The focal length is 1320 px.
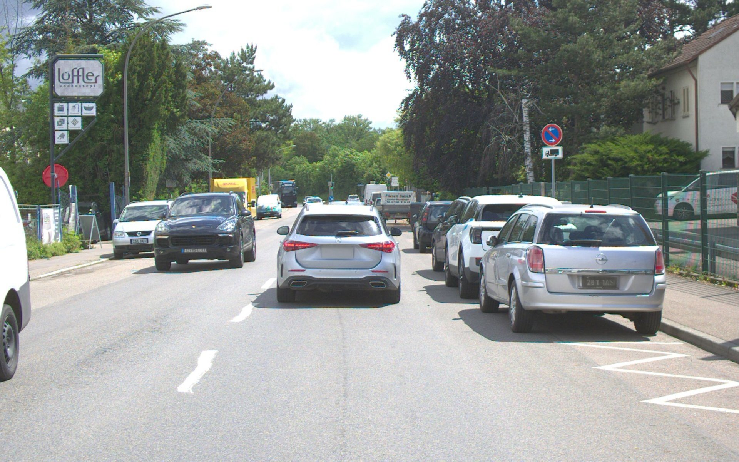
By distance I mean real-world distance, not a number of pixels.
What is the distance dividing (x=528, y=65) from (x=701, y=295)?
156 ft

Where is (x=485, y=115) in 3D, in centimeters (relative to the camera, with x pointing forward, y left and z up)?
(6317, -569, 526)

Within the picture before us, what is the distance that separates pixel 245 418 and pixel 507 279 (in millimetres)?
7765

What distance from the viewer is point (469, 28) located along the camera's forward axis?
67485mm

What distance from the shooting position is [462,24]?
67.0 meters

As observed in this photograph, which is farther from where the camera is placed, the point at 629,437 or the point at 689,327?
the point at 689,327

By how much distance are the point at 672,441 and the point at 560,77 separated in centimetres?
5340

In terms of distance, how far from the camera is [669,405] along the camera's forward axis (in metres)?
10.1

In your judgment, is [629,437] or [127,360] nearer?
[629,437]

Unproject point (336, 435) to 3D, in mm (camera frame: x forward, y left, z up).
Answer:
(8655, 198, -1361)

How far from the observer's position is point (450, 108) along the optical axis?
6754cm

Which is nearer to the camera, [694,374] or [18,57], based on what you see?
[694,374]

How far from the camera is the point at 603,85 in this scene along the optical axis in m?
60.2

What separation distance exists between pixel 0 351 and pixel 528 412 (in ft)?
14.5

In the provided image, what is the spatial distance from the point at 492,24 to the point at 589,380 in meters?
53.7

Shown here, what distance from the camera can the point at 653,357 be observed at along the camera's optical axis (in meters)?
13.1

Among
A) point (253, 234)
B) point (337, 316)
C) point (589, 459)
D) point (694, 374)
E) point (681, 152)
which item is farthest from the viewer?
point (681, 152)

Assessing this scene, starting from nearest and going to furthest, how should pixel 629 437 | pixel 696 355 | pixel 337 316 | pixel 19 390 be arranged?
1. pixel 629 437
2. pixel 19 390
3. pixel 696 355
4. pixel 337 316

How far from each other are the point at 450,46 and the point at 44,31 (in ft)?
64.2

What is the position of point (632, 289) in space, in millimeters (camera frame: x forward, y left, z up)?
(14401, -2900, -686)

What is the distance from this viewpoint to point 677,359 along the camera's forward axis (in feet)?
42.2

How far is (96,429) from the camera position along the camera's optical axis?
885 cm

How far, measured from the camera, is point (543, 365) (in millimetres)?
12642
